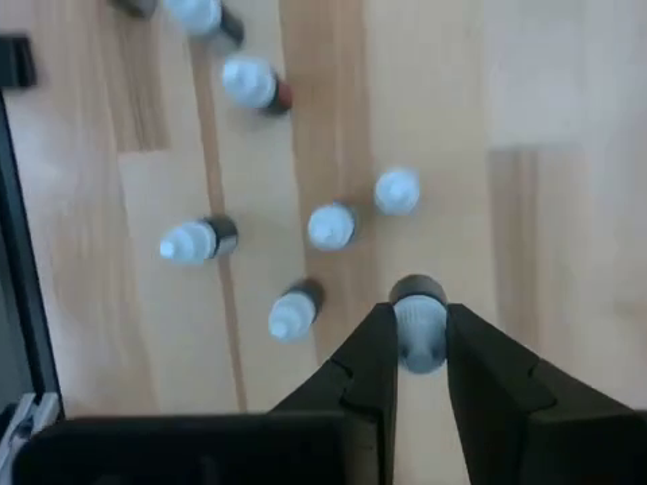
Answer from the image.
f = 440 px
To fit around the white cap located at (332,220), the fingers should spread 19 mm.
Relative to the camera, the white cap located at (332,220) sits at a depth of 168 mm.
